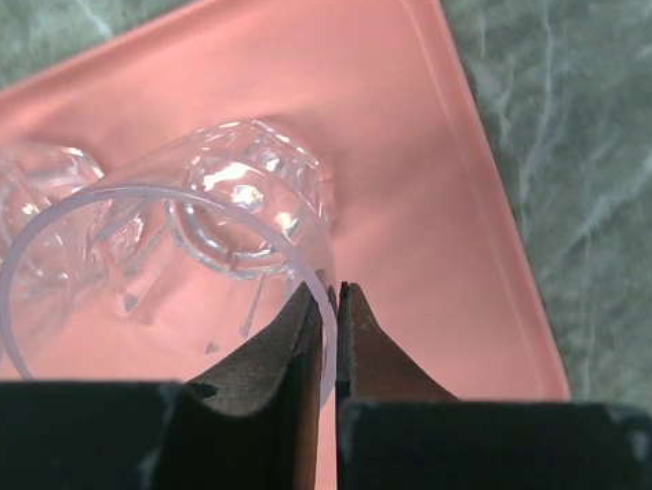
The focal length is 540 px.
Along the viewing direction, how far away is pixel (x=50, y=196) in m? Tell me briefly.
From the viewpoint of this photo, pixel (x=50, y=196) is 0.224 m away.
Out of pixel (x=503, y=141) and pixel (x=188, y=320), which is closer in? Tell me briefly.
Between pixel (x=503, y=141) and pixel (x=188, y=320), the one closer to the camera is pixel (x=503, y=141).
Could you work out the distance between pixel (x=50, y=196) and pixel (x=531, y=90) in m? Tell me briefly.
Going straight from pixel (x=50, y=196) to pixel (x=531, y=90) covers 0.196 m.
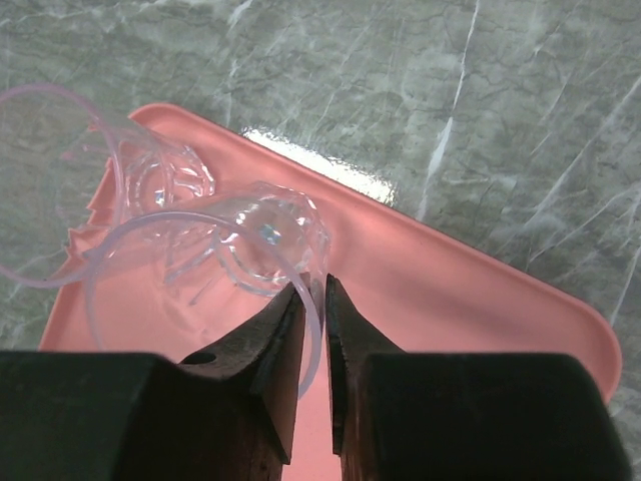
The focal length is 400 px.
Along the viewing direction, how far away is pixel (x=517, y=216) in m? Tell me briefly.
From the viewpoint of this photo, pixel (x=517, y=216) is 0.205 m away.
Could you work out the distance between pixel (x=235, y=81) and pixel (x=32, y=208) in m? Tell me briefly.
Going straight from pixel (x=235, y=81) to pixel (x=32, y=208) covers 0.175 m.
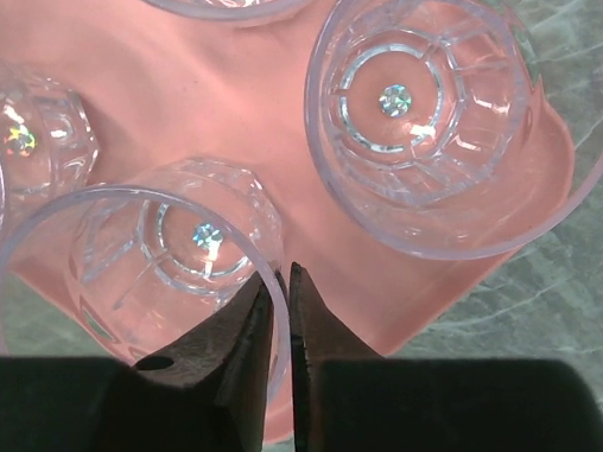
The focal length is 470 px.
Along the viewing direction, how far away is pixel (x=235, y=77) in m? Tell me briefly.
From the viewpoint of this photo, pixel (x=235, y=77) is 0.198 m away.
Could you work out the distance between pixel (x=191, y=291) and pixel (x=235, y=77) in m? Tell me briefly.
Going straight from pixel (x=191, y=291) to pixel (x=235, y=77) covers 0.101 m.
